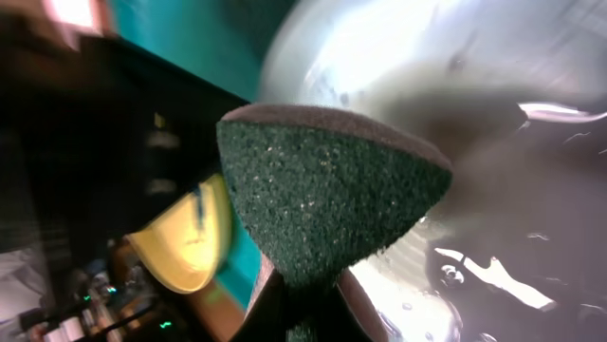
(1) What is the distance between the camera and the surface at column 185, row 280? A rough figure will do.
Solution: 28 cm
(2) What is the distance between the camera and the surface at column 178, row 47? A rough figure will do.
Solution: 21 cm
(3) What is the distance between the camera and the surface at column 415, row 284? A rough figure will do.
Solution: 13 cm
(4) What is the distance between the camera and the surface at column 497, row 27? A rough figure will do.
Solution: 9 cm
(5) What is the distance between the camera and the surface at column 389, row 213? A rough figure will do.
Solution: 8 cm
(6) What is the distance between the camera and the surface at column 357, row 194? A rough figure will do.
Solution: 7 cm
